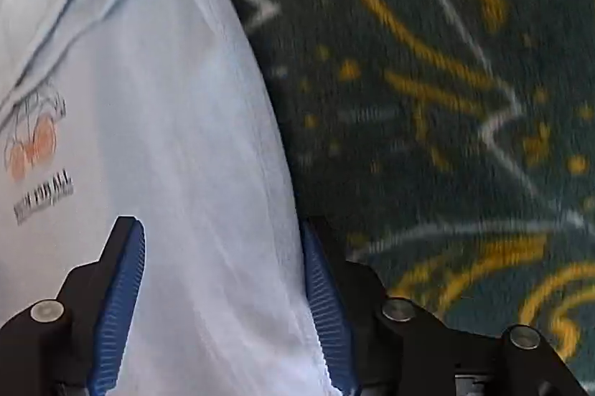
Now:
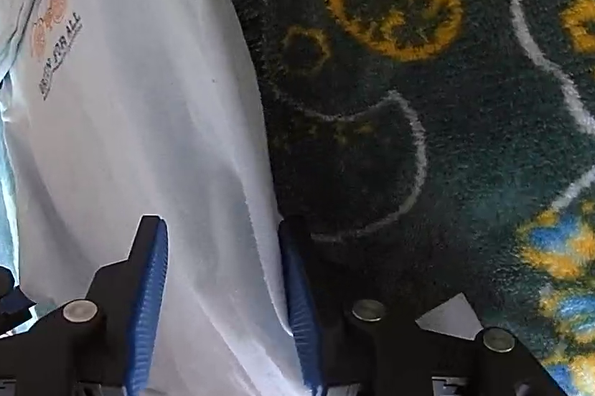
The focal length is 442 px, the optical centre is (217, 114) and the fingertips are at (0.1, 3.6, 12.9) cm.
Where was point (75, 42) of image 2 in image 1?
[62, 201]
